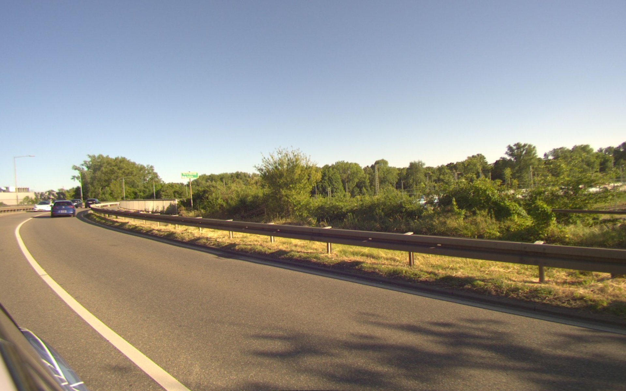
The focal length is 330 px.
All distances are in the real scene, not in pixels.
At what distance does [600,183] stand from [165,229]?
14.9 m

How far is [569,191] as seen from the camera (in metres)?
9.26

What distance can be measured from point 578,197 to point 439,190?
3589mm

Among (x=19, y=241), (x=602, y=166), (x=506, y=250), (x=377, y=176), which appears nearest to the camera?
(x=506, y=250)

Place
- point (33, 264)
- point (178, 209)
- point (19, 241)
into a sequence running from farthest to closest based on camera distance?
point (178, 209)
point (19, 241)
point (33, 264)

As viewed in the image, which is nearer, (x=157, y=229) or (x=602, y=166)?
(x=602, y=166)

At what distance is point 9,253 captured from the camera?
30.5 ft

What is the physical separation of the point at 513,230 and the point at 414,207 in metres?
2.85

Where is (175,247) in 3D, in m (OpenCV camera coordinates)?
(-4.13, 1.60, 10.13)

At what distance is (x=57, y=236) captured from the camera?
45.7 ft

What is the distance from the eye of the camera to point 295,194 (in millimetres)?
13342

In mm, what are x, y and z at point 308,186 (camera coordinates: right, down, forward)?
(11, -332, 14204)

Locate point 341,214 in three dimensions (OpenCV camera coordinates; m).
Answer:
(1.27, 0.73, 12.17)

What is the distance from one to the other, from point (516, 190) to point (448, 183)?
1.95 m

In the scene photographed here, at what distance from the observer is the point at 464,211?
9162 millimetres

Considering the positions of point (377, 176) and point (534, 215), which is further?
point (377, 176)

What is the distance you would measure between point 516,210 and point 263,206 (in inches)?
435

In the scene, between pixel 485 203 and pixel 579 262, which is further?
pixel 485 203

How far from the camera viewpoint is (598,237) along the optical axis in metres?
7.22

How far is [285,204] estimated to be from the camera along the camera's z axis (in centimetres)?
1417

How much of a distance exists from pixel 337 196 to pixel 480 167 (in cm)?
635

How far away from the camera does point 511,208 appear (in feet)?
28.8

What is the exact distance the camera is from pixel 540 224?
774 centimetres
